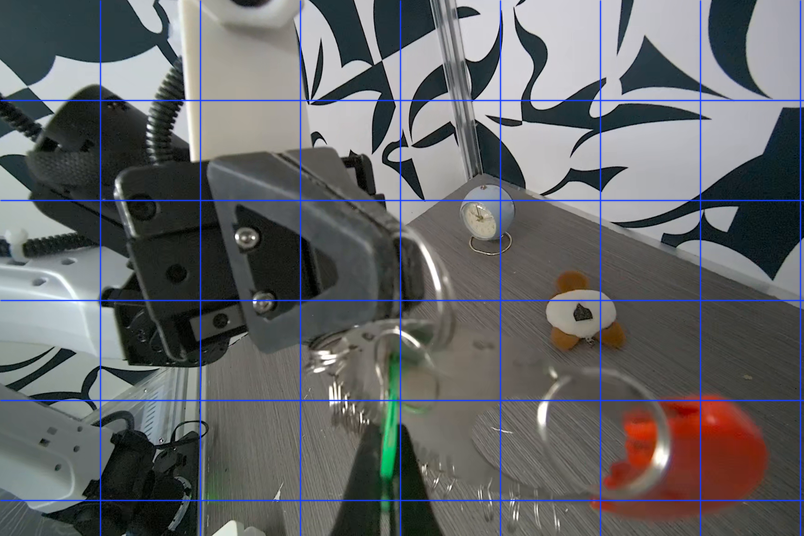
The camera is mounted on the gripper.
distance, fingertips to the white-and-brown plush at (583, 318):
37.0 centimeters.
